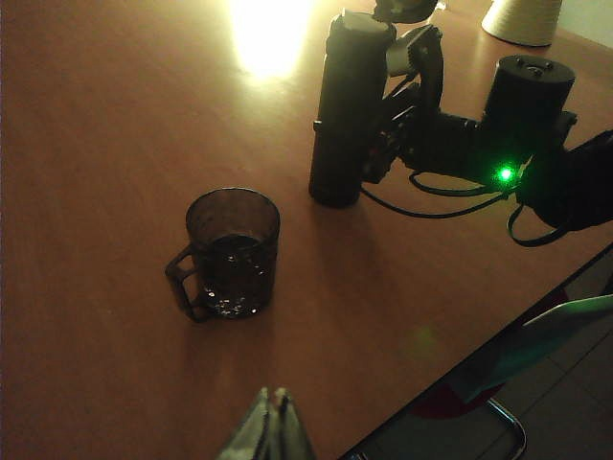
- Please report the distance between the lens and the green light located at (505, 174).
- 40 centimeters
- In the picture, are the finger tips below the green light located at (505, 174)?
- yes
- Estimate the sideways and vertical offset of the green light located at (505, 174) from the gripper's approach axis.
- right 18 centimeters; down 7 centimeters
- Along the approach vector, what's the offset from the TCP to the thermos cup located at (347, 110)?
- 37 centimeters
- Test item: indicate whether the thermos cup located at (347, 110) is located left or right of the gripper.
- right
